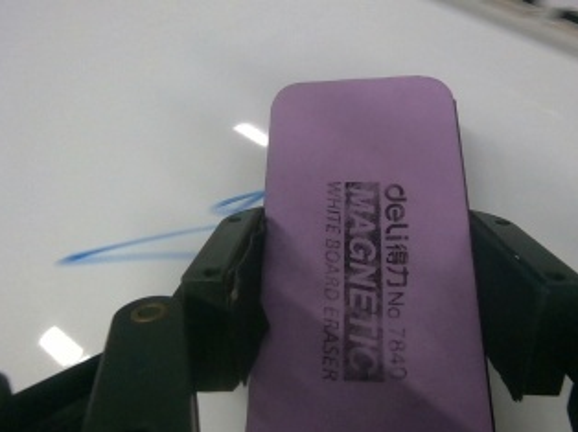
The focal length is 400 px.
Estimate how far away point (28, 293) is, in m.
0.127
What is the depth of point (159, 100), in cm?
15.0
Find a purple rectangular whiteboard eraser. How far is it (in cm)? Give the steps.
Position in the image: (369, 372)
Opposite edges: (265, 259), (470, 259)
Span in the image = 470 - 265 = 205 px
Real span ~ 4.2 cm
Depth = focal length * real span / span in the image = 400 * 4.2 / 205 = 8.2 cm
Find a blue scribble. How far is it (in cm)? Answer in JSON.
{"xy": [98, 252], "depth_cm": 13.0}
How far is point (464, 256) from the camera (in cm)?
8.1
